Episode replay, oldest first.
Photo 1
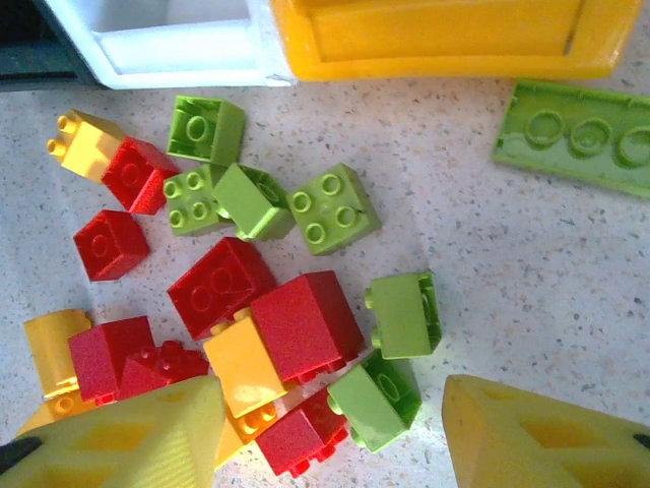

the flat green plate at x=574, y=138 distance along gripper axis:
8.6 centimetres
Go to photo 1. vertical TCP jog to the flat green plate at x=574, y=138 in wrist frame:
Up by 4.3 centimetres
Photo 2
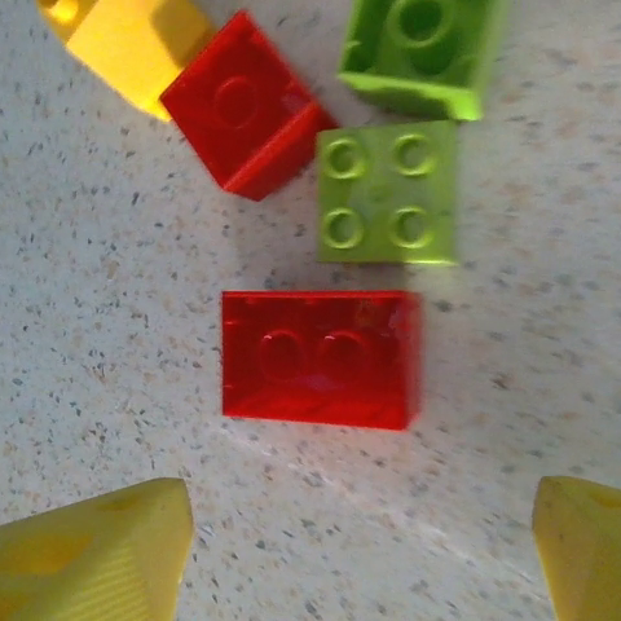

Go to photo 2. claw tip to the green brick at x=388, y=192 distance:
6.7 centimetres
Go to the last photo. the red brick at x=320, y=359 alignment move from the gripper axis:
Left by 1.0 centimetres, then up by 0.9 centimetres
